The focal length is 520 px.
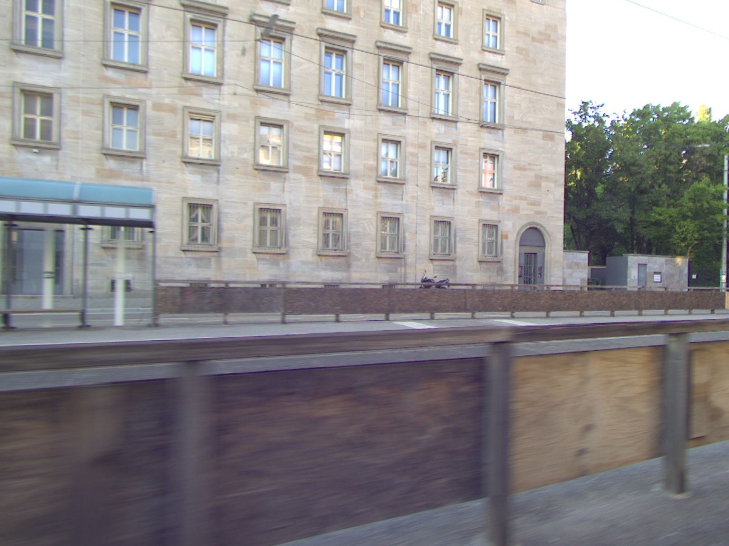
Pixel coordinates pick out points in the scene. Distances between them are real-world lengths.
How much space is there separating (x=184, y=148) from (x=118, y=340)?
17.7 metres

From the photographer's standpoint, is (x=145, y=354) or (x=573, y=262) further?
(x=573, y=262)

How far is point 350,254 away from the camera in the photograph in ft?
93.5

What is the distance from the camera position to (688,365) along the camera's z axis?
3369 millimetres

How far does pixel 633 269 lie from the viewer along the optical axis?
120ft

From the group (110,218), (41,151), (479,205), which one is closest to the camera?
(110,218)

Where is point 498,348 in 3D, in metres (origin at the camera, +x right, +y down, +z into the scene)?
(2.63, 1.43, 10.00)

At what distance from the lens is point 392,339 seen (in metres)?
11.0

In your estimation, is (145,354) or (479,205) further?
(479,205)

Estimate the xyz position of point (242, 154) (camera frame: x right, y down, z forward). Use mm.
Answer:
(-6074, -5722, 26410)

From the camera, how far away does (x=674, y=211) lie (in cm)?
3942

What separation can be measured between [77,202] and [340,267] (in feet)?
60.5

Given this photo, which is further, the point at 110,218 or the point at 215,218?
the point at 215,218

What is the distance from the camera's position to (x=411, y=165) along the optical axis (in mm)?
29849

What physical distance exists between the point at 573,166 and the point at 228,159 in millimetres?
33210

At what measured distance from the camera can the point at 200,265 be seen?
84.5ft

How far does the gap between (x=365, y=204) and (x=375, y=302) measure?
1510 cm

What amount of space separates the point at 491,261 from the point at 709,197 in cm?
1855

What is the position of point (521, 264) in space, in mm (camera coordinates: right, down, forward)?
(10227, -554, 33187)

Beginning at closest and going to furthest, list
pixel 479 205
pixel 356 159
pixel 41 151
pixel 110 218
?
pixel 110 218, pixel 41 151, pixel 356 159, pixel 479 205

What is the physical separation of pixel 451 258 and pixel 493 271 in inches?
126

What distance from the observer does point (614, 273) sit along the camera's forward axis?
3752cm

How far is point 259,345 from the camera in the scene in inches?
393
